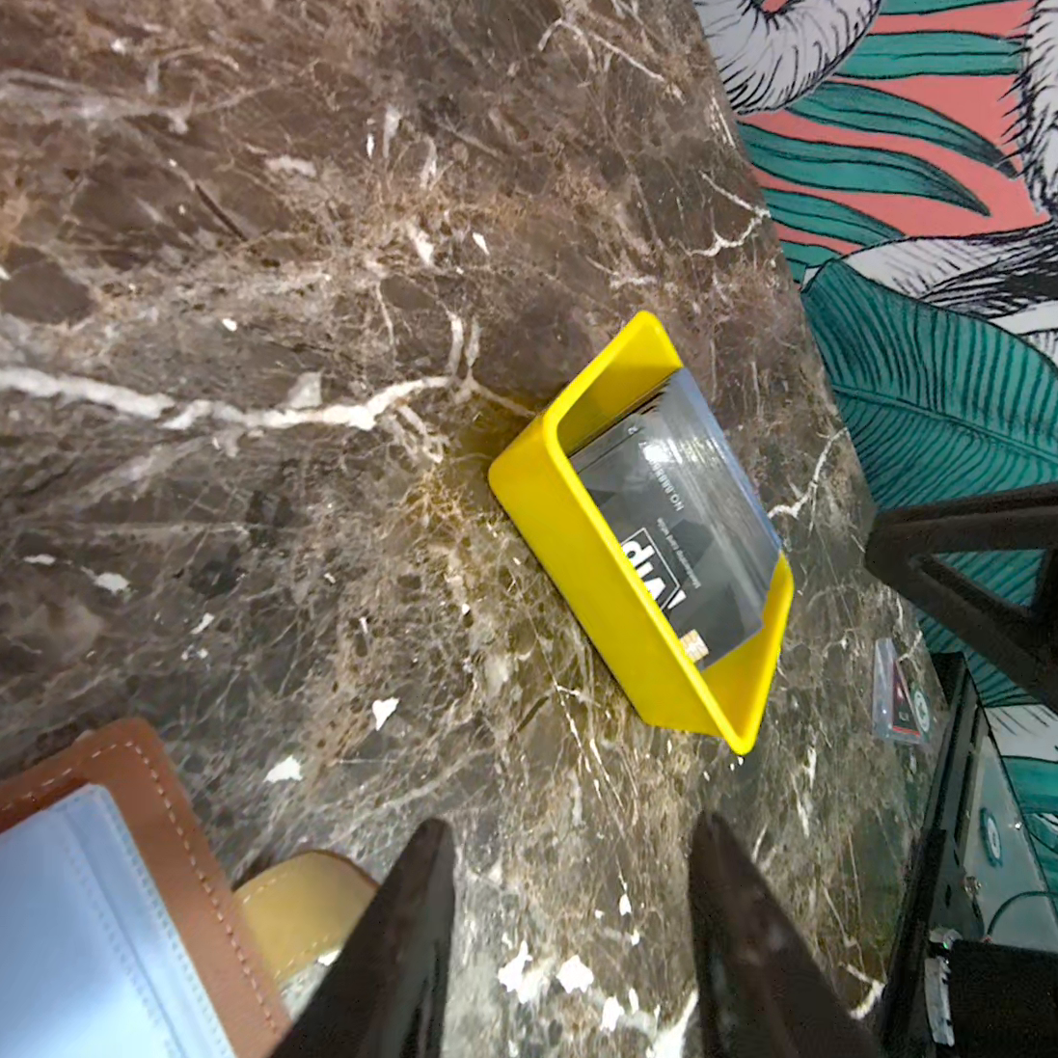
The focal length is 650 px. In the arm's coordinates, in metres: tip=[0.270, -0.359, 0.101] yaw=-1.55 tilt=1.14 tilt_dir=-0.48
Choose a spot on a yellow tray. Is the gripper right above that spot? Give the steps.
Yellow tray: at (710, 700)
Where the gripper would land: (279, 842)
Offset right in the picture ≈ 0.118 m
Offset up in the picture ≈ 0.037 m
Picture right, in the arm's axes = (cos(yaw), sin(yaw)) = (cos(-1.55), sin(-1.55)) = (0.021, -1.000)
Picture up, in the arm's axes = (-sin(yaw), cos(yaw)) = (1.000, 0.021)
Move = offset right · picture right + offset up · picture up = 0.118 · (0.021, -1.000) + 0.037 · (1.000, 0.021) = (0.039, -0.117) m
Goal = tip + move = (0.270, -0.359) + (0.039, -0.117) = (0.309, -0.476) m
Distance to move = √(0.039² + (-0.117)²) = 0.123 m
Lined up (within 0.02 m)? 0.123 ≥ 0.02, so no
